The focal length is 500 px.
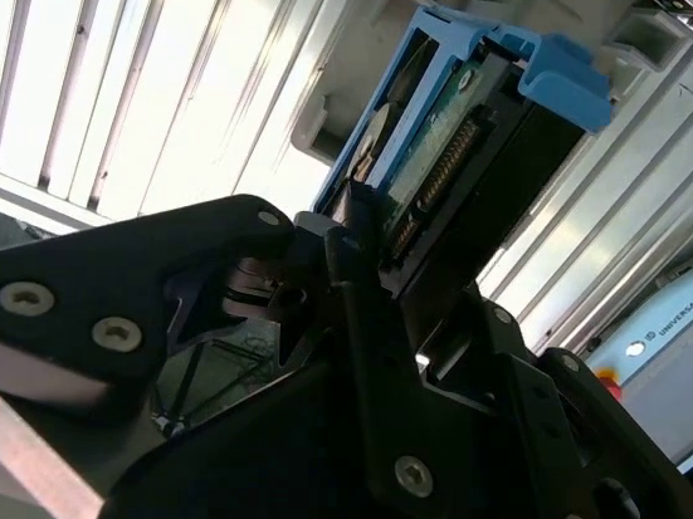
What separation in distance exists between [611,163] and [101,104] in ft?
1.358

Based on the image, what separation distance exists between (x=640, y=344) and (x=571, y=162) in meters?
0.190

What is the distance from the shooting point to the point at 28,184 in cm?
42.0

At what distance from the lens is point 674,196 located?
426mm

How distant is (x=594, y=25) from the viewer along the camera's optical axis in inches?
13.76

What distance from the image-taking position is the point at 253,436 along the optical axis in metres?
0.069

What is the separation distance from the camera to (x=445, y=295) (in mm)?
120

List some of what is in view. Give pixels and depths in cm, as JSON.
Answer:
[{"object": "blue carrier", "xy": [566, 72], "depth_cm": 9.4}, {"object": "disk", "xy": [463, 172], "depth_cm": 10.7}]

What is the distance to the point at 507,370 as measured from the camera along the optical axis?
0.317 ft

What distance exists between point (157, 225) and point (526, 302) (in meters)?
0.444

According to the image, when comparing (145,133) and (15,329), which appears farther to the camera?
(145,133)

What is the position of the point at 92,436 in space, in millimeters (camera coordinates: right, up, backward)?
(-33, -23, -65)

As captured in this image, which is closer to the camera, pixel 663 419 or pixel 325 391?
pixel 325 391

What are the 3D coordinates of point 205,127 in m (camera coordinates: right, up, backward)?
(-0.111, 0.104, -0.398)

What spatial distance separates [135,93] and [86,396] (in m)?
0.374

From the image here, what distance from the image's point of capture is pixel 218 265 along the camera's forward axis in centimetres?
9.8

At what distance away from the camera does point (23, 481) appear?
0.065 meters

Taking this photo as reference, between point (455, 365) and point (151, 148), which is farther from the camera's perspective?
point (151, 148)
